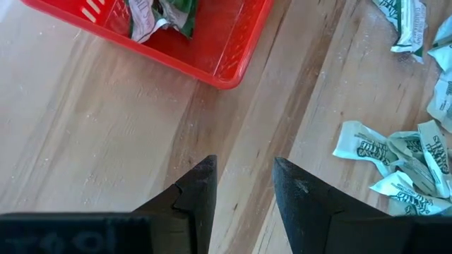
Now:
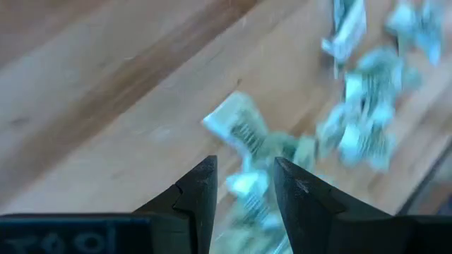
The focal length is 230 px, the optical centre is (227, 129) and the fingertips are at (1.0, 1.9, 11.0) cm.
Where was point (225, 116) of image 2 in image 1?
[347, 143]
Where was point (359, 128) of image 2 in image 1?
out of view
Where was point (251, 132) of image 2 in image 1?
[373, 145]
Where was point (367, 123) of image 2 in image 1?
out of view
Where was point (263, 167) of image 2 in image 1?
[396, 168]
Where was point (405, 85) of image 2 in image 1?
out of view
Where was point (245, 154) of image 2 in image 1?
[376, 162]
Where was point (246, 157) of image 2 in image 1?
[379, 164]
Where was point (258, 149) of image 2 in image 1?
[385, 154]
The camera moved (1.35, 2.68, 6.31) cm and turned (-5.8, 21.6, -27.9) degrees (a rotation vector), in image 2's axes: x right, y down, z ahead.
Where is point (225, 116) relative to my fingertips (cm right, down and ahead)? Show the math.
Match in image 1: (347, 143)
Lens distortion: small
Corrected for the turn = (347, 143) rotated by (5.8, -21.6, 27.9) degrees = (241, 149)
Shift in y = 149 - 116 = 33 px
Pixels from centre = 149 - 129 = 20 px
Depth = (focal length × move down - pixels from centre × move ahead) / shift = (230 × 2.68 - 20 × 6.31) / 33 = (616.4 - 126.2) / 33 = 490.2 / 33 = 14.9 cm
Right of the camera = (x - centre x) × depth / focal length = (225 - 227) × 14.9 / 230 = -0.1 cm
Down from the camera = (y - centre y) × depth / focal length = (116 - 129) × 14.9 / 230 = -0.8 cm
Offset = (right, down, depth) - fingertips = (-0.1, -0.8, 14.9) - (1.0, 1.9, 11.0) = (-1.1, -2.7, 3.9) cm
Would closing now pinch that exact spot? no
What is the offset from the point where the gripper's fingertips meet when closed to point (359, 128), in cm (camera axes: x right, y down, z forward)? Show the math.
Match in image 1: out of view, so can't triangulate
Estimated depth ≈ 20.3 cm
Right of the camera = (x - centre x) × depth / focal length = (359 - 227) × 20.3 / 230 = 11.7 cm
Down from the camera = (y - centre y) × depth / focal length = (128 - 129) × 20.3 / 230 = -0.1 cm
Offset = (right, down, depth) - fingertips = (11.7, -0.1, 20.3) - (1.0, 1.9, 11.0) = (10.7, -2.0, 9.3) cm
Would closing now pinch that exact spot? no
